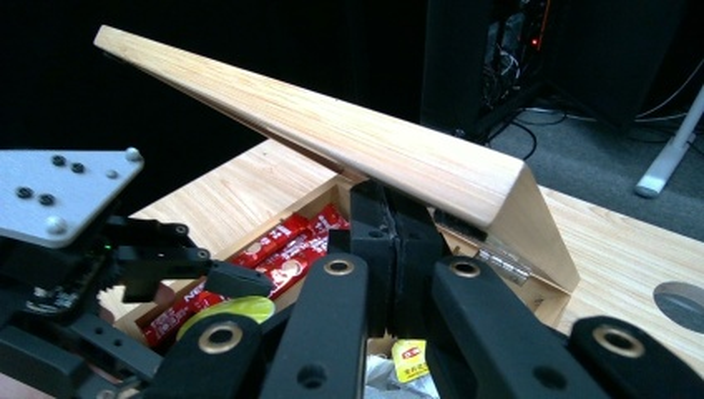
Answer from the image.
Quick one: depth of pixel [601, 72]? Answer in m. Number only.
1.462
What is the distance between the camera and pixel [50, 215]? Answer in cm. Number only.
13.9
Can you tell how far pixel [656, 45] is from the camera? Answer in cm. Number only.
120.7
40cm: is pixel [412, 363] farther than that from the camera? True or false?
false
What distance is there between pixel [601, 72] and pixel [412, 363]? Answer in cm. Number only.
169.5
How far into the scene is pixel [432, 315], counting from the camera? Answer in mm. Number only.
79
